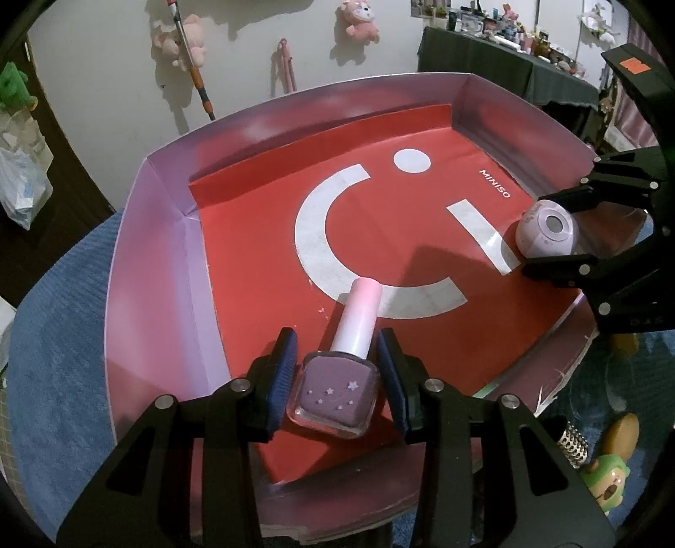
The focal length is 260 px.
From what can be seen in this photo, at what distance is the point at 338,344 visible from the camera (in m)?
0.112

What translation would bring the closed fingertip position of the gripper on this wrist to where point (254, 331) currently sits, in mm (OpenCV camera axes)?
(-44, 0, 6)

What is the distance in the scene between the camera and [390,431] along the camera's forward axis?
0.337 ft

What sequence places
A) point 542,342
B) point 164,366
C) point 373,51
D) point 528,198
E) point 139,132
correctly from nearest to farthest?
point 164,366
point 542,342
point 528,198
point 139,132
point 373,51

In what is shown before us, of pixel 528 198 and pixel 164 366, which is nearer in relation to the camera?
pixel 164 366

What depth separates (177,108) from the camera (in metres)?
0.812

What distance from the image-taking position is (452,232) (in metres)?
0.162

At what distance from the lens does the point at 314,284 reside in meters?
0.150

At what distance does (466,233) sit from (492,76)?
45.75 inches

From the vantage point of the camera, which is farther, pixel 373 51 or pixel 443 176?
pixel 373 51

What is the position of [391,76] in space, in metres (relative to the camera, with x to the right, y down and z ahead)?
(0.047, -0.162, 0.171)

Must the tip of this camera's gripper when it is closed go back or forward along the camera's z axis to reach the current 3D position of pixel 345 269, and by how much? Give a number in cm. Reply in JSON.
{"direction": "forward", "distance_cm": 2.3}

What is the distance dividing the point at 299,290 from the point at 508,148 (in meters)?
0.240

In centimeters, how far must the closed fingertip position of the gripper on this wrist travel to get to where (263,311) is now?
4.4

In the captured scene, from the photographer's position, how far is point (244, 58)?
0.770 metres

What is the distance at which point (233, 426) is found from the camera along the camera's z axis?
5.7 cm

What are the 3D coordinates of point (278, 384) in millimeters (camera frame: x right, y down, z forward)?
(-20, 40, 82)

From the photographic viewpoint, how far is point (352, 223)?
0.564 ft

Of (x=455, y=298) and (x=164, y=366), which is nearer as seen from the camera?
(x=164, y=366)

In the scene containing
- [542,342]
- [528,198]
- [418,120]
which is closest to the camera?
[542,342]

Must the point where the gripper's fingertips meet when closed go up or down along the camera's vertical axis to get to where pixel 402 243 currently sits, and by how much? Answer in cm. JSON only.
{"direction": "up", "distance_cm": 5.1}

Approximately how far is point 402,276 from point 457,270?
1.39 inches

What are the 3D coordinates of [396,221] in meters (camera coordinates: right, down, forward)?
(0.041, -0.032, 0.170)

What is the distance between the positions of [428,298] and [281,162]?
0.483 feet

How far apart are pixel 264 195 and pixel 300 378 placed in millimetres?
142

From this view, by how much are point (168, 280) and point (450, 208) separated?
0.194 metres

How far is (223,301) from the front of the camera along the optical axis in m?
0.148
